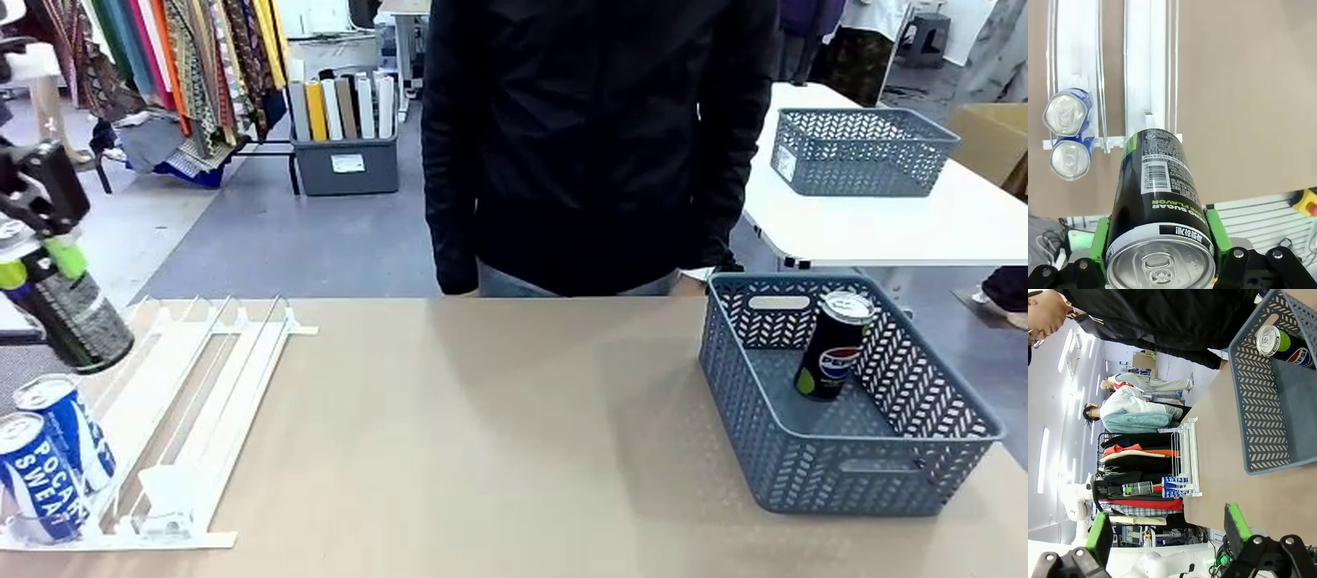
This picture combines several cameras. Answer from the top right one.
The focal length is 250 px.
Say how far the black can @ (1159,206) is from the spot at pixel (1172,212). 0.7 centimeters.
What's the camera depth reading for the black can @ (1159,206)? 11.7 centimeters.
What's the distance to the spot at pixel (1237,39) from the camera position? 43.8 centimeters.
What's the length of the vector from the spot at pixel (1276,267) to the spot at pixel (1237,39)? 43.4 centimeters.
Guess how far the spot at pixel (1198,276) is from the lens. 11.1 centimeters.
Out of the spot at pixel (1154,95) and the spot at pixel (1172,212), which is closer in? The spot at pixel (1172,212).
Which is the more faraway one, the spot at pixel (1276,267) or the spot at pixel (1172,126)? The spot at pixel (1172,126).
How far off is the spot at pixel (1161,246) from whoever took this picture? 10.4 centimeters.
